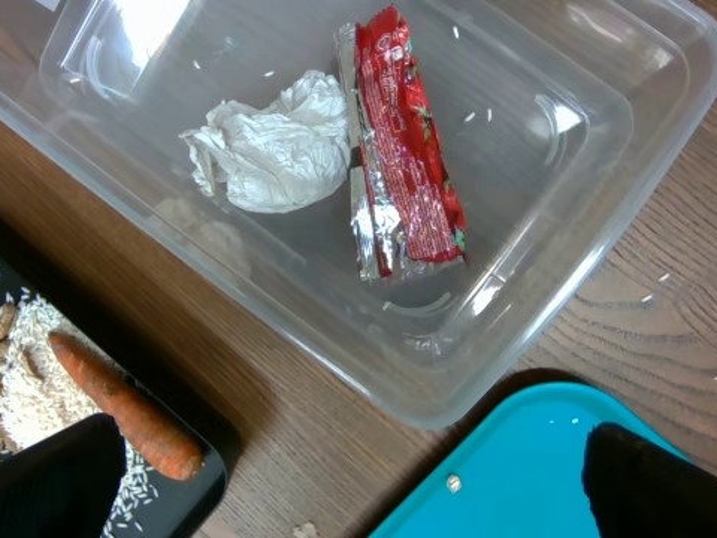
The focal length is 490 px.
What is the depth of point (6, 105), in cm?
31.8
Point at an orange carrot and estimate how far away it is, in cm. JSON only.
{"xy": [166, 446], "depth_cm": 28.8}
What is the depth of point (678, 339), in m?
0.28
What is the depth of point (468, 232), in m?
0.28
